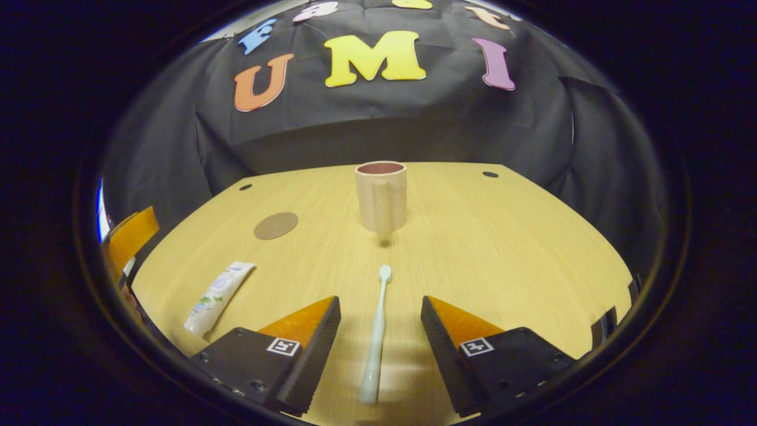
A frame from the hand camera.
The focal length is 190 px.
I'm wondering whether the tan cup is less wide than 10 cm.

yes

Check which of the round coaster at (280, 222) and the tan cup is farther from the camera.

My answer is the round coaster.

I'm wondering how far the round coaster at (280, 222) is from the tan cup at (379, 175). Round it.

approx 22 cm

